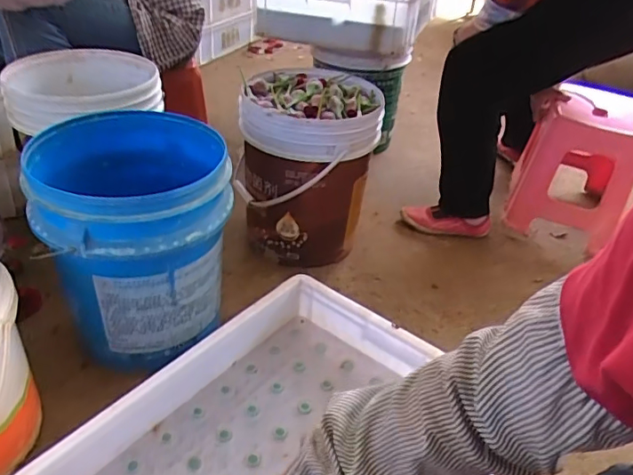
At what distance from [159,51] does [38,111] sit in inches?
18.70

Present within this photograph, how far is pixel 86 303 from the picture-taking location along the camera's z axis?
2.803 ft

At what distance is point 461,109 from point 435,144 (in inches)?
26.60

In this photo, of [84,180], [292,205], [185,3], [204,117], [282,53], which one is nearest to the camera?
[84,180]

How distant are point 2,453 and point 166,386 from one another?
24.3cm

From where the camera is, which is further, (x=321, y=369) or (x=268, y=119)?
(x=268, y=119)

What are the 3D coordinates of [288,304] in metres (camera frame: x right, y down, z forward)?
(-0.050, 0.120, 0.949)

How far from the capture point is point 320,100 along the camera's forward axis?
1.091 m

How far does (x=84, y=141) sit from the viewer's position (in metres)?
0.907

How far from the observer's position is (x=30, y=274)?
3.429 feet

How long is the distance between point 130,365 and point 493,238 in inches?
37.05

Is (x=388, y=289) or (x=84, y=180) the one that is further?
(x=388, y=289)

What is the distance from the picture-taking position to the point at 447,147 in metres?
1.343

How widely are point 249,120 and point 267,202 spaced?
18.2cm

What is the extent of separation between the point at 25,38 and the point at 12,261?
1.571 ft

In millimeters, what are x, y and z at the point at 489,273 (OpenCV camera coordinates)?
(420, 87, 1286)

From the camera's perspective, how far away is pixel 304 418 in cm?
79.7

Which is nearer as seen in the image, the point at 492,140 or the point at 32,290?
the point at 32,290

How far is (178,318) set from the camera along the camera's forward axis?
2.917ft

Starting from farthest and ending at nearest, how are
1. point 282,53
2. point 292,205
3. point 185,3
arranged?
point 282,53, point 185,3, point 292,205

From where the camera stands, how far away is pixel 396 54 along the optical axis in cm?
140.2

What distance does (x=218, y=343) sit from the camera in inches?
32.76

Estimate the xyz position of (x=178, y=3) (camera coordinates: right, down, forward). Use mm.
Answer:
(-345, -584, 1322)
